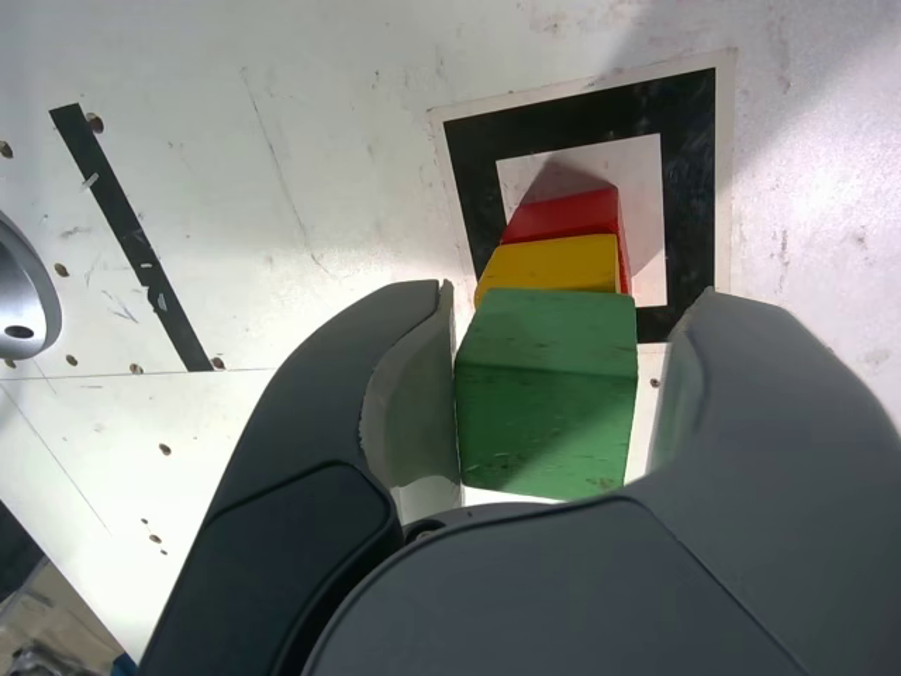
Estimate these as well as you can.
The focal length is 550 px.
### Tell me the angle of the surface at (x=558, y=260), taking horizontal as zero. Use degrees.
85

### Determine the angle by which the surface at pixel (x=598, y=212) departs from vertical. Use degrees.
2

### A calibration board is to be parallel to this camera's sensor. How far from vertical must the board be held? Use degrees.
56

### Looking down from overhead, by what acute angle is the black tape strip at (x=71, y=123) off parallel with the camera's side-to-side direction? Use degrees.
76

